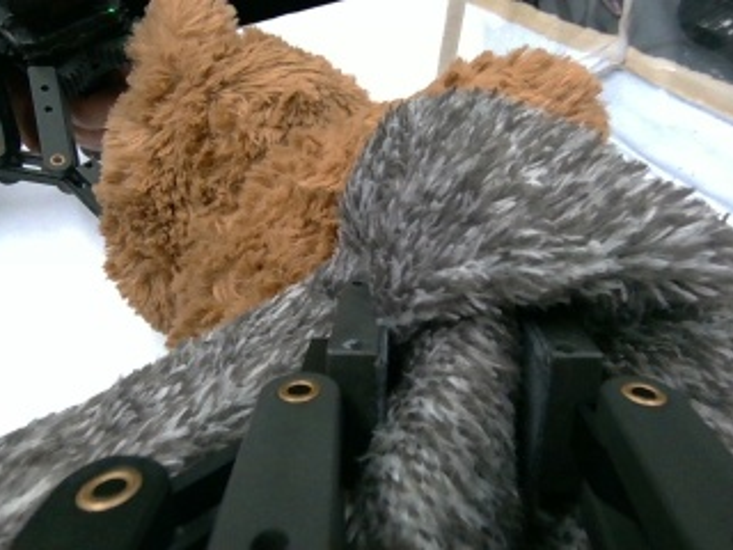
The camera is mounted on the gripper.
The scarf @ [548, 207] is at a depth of 3.2 inches.
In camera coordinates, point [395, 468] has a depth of 2.7 inches.
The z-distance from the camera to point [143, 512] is 2.1 inches.
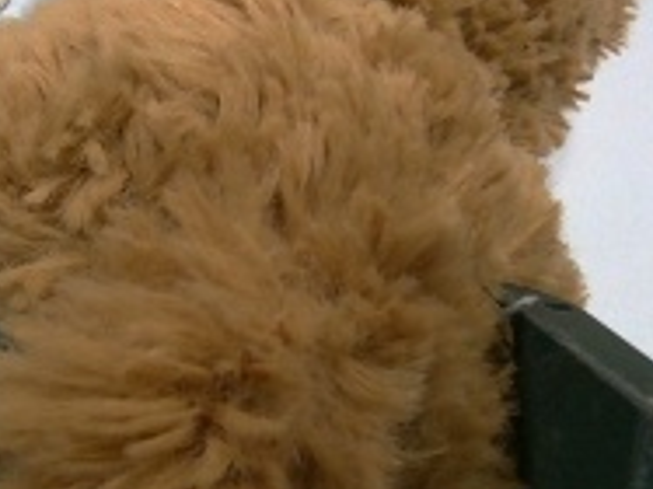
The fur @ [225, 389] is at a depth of 2.6 inches.
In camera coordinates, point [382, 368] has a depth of 3.0 inches.
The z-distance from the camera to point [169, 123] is 3.0 inches.
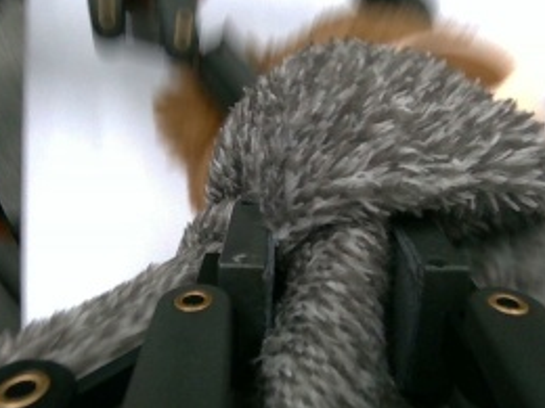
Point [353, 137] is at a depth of 3.4 inches.
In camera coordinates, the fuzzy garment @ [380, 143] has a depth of 3.4 inches.
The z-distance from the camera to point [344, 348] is 2.8 inches.
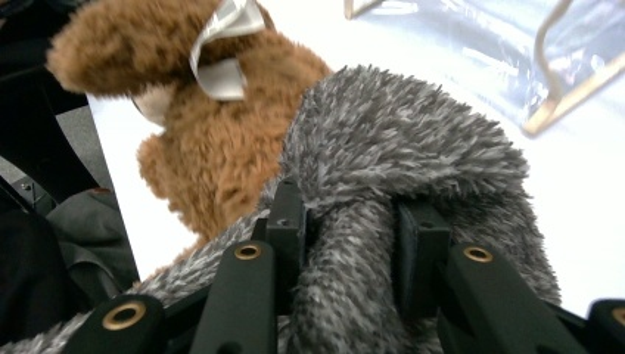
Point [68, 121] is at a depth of 60.4 inches.
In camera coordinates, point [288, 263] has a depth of 2.8 inches.
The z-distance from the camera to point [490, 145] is 3.2 inches.
